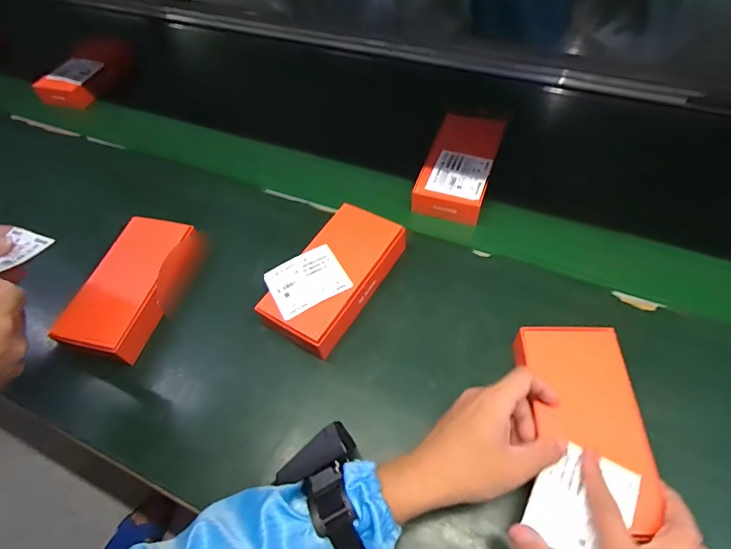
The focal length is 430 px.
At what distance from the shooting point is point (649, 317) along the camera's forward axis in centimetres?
49.8

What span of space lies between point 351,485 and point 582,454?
0.20m

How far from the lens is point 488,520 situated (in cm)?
38.6

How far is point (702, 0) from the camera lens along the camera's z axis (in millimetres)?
1787

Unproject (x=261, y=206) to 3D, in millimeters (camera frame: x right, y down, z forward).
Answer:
(-166, -109, 694)

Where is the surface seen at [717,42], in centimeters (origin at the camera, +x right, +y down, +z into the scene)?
(148.8, -98.2, 182.7)

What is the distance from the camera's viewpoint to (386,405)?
1.452 feet

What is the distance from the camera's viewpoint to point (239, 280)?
2.247 feet

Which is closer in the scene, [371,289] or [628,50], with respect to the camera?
[371,289]

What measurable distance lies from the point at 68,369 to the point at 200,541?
392 millimetres

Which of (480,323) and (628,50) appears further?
(628,50)

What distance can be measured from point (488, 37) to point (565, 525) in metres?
1.86

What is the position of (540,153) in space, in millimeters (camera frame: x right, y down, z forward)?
(321, -222, 793)

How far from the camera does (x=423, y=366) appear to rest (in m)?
0.46

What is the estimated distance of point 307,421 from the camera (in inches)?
17.12

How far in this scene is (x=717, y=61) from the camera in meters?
1.84

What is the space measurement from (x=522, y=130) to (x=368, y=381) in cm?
57.7

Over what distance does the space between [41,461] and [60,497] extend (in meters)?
0.15

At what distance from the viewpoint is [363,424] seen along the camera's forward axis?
17.07 inches

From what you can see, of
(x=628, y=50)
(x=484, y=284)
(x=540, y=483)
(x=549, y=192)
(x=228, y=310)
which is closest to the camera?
(x=540, y=483)

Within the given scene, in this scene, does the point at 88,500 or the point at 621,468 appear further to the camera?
the point at 88,500

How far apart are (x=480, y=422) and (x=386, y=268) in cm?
22.3

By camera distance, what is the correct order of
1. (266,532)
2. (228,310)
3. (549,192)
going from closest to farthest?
(266,532) → (228,310) → (549,192)
